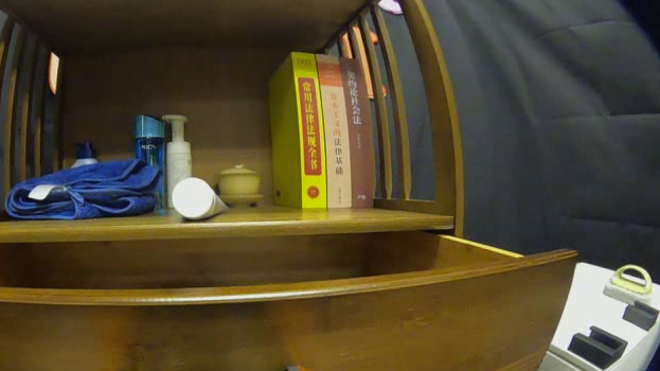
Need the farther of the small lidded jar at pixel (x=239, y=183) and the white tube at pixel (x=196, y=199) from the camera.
The small lidded jar
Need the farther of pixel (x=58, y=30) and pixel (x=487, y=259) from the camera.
Pixel (x=58, y=30)
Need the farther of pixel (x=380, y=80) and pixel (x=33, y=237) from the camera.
Pixel (x=380, y=80)
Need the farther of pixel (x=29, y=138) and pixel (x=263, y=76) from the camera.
Pixel (x=263, y=76)
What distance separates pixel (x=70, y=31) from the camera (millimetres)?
Around 428 mm
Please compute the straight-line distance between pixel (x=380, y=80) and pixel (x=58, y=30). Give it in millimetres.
Around 545 mm
